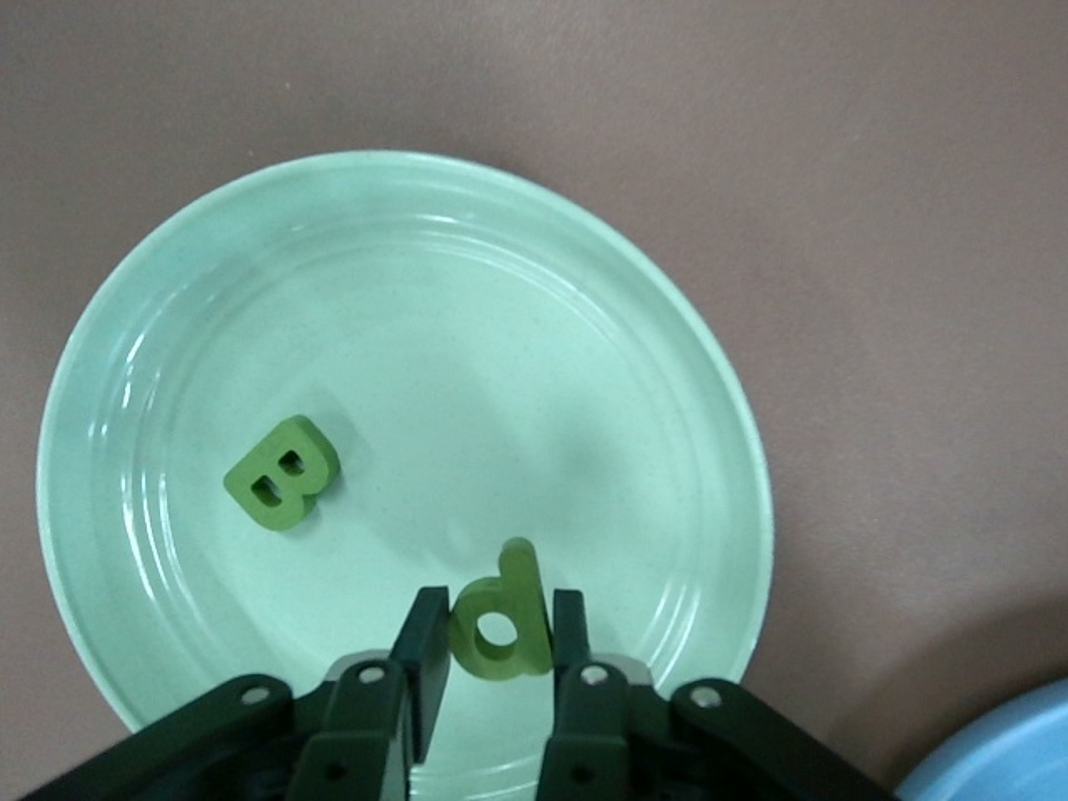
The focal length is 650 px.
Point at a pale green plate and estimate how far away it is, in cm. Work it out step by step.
Pixel: (506, 376)
Edge pixels: (41, 453), (747, 404)
Size in pixels = √((747 − 41)² + (453 − 404)²) = 708 px
Physical size ≈ 18.6 cm
Depth = focal length × physical size ÷ size in pixels = 650 × 18.6 ÷ 708 = 17.1 cm
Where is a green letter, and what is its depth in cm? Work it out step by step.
Pixel: (276, 483)
Edge pixels: (247, 513), (323, 437)
Size in pixels = √((323 − 247)² + (513 − 437)²) = 107 px
Physical size ≈ 3.1 cm
Depth = focal length × physical size ÷ size in pixels = 650 × 3.1 ÷ 107 = 18.8 cm
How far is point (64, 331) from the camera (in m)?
0.197
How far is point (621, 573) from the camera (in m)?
0.187
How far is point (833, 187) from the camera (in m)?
0.171
